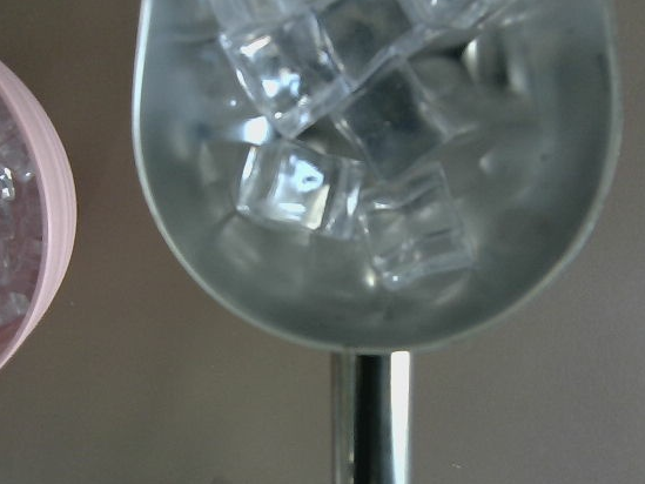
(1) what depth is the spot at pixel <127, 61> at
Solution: Looks like 311mm.
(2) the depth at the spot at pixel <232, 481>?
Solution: Roughly 356mm from the viewpoint.
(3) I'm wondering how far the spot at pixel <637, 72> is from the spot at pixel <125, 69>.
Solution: Close to 292mm.
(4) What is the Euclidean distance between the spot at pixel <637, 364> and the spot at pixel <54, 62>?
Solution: Just about 394mm.
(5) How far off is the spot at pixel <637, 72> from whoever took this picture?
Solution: It's 308mm away.
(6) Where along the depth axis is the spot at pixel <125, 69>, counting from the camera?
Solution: It's roughly 312mm from the lens.
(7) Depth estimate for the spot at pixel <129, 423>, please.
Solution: The depth is 350mm.
